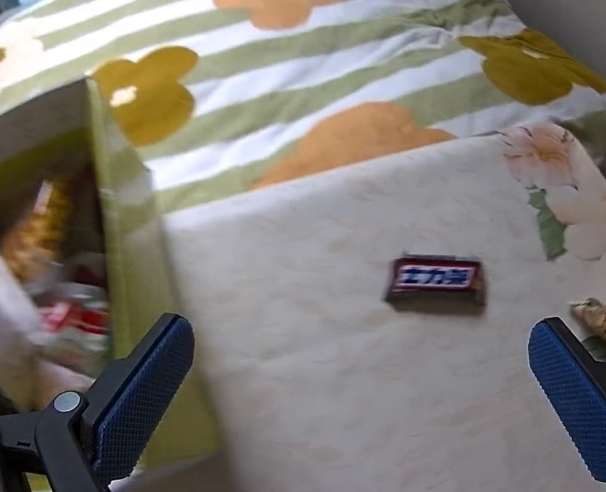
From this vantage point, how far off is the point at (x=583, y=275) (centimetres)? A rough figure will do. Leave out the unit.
29

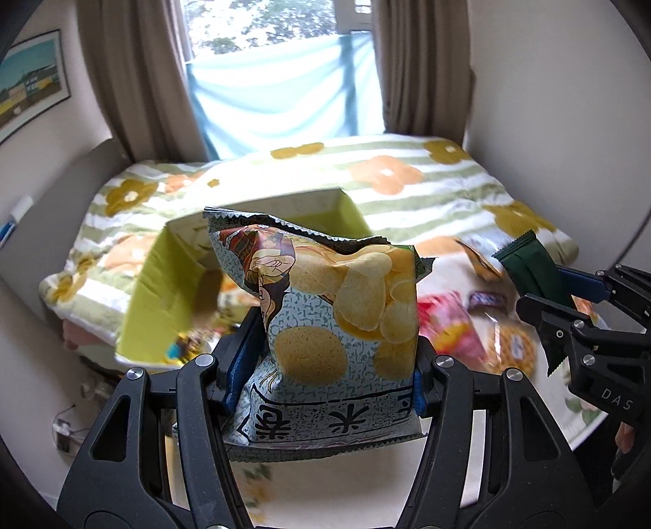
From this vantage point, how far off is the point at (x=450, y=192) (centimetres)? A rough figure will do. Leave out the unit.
86

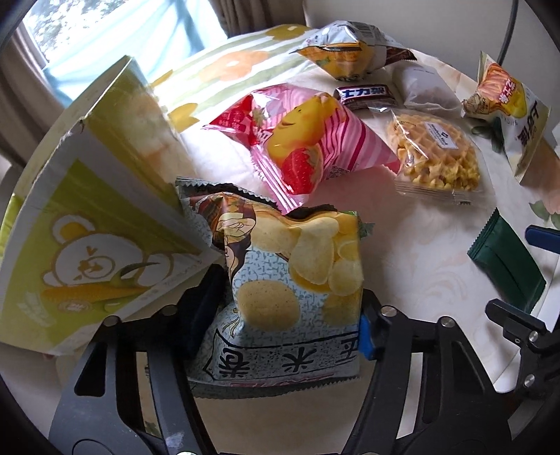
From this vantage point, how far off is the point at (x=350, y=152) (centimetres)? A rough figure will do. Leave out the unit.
14

